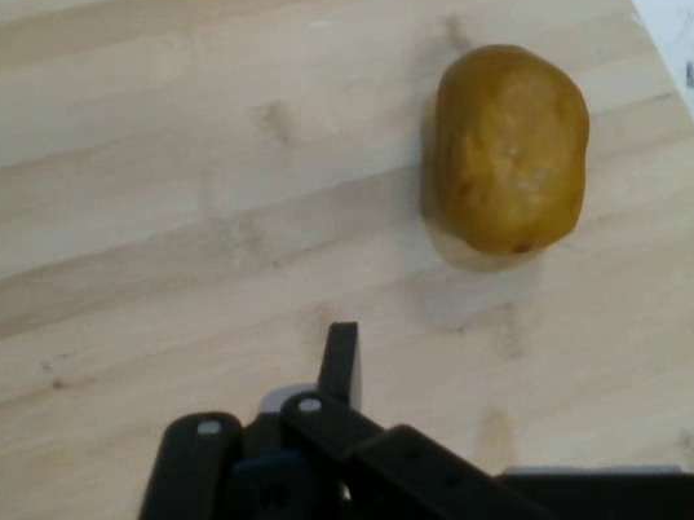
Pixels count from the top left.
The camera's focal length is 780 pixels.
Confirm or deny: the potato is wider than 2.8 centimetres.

Yes.

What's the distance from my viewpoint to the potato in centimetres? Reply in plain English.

The potato sits 30.2 centimetres from the camera.

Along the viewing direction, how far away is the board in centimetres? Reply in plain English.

The estimated depth of the board from the camera is 34.1 centimetres.

